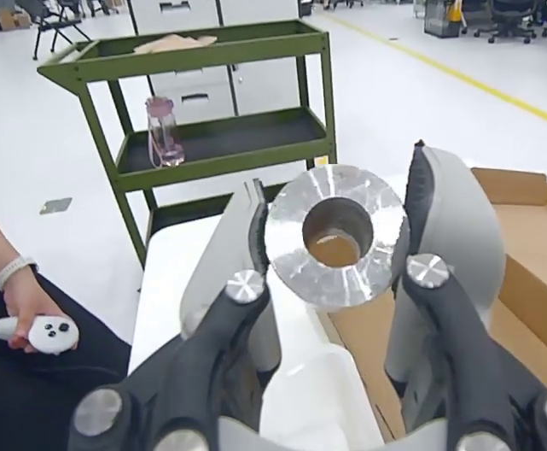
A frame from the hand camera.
Which one's further back, point (189, 444) or the green cart at (193, 57)? -> The green cart at (193, 57) is more distant.
distance camera point (512, 272) -> Estimated at 42 cm.
How far away does point (372, 129) sit from the point where this was shot? -> Close to 227 cm.
Less than 200 cm from the camera: is that where point (485, 60) is? -> no
What's the distance to point (536, 81) from the camera position? -> Roughly 254 cm from the viewpoint.
What's the depth to point (129, 124)? -> It's about 147 cm away.
